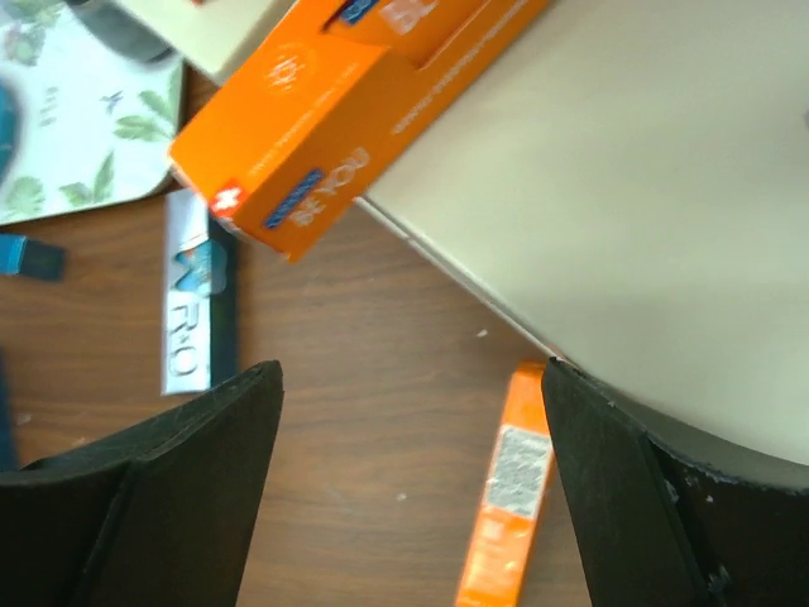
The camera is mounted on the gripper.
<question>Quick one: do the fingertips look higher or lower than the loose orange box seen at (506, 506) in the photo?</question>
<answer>higher</answer>
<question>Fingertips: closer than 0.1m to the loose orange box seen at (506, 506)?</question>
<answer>nope</answer>
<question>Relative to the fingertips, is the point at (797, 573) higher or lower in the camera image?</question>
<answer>lower</answer>
